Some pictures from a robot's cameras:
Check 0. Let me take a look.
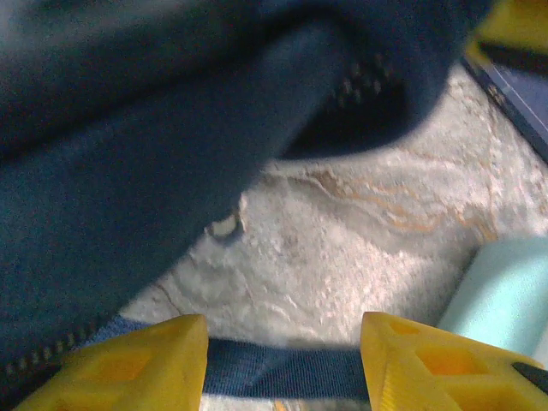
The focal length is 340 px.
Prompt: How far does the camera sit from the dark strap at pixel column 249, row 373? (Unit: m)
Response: 0.168m.

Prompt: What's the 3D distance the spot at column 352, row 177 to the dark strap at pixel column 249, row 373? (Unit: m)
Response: 0.127m.

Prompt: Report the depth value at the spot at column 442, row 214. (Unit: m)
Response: 0.210m.

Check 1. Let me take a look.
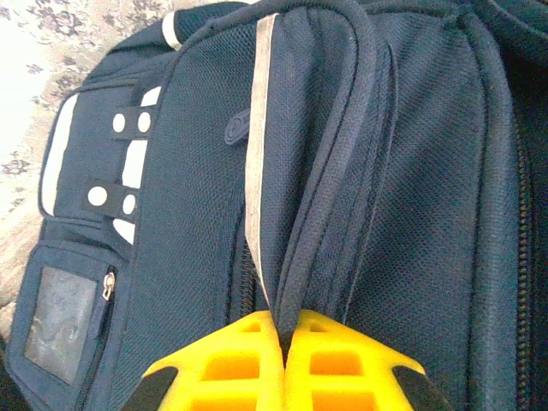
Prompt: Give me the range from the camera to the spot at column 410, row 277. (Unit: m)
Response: 0.096m.

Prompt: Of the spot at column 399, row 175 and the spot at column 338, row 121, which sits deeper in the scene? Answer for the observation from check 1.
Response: The spot at column 399, row 175.

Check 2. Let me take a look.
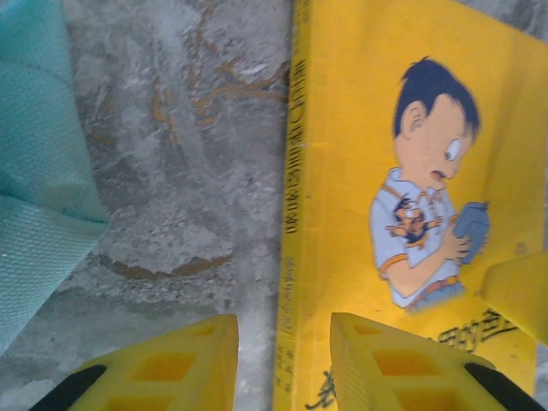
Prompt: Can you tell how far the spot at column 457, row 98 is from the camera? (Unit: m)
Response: 0.141m.

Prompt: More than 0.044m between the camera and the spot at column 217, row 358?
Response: Yep.

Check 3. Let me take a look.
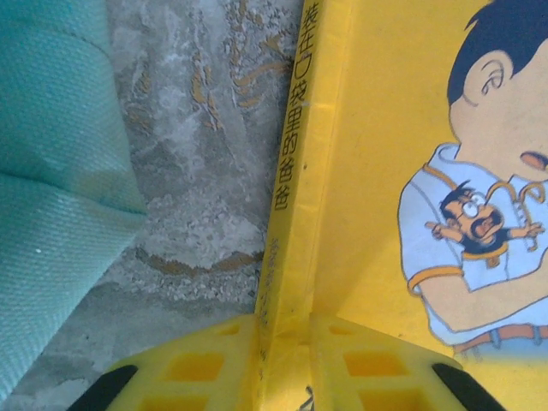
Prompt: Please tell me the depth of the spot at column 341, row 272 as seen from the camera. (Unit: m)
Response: 0.111m.

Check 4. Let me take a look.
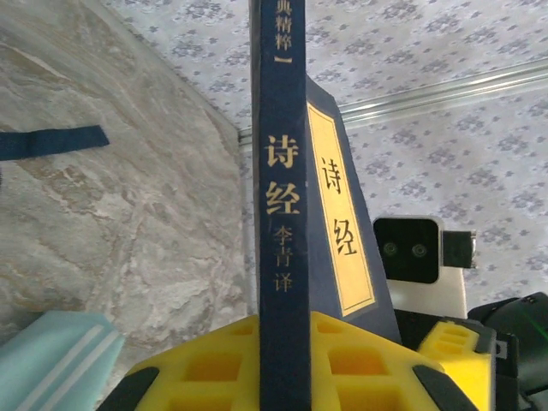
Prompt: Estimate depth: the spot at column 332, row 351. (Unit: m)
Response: 0.070m.

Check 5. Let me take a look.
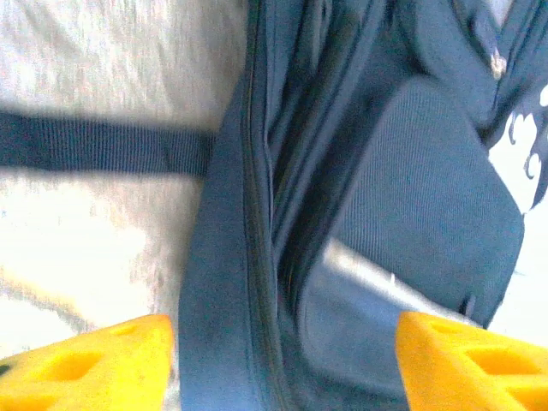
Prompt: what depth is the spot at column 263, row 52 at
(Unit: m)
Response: 0.129m.

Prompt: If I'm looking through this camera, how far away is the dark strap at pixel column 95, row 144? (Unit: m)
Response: 0.138m.

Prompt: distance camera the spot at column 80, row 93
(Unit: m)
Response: 0.131m.

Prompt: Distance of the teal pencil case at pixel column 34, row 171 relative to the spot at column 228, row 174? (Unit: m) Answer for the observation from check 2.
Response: 0.058m.

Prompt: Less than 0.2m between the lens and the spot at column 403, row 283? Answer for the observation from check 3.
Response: Yep.

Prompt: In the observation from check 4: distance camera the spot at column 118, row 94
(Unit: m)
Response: 0.423m.

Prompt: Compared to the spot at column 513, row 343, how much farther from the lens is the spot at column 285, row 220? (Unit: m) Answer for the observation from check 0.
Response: 0.065m.

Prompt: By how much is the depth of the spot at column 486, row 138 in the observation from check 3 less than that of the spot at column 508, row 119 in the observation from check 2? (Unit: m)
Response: 0.030m.

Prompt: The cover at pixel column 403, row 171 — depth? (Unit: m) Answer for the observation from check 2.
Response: 0.129m.

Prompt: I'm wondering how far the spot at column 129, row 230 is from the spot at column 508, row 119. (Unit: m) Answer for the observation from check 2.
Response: 0.173m.

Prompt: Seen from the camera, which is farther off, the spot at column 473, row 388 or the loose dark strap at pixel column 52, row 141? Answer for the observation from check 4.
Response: The loose dark strap at pixel column 52, row 141.

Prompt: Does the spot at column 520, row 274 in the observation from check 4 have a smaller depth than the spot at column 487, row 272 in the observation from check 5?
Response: Nope.

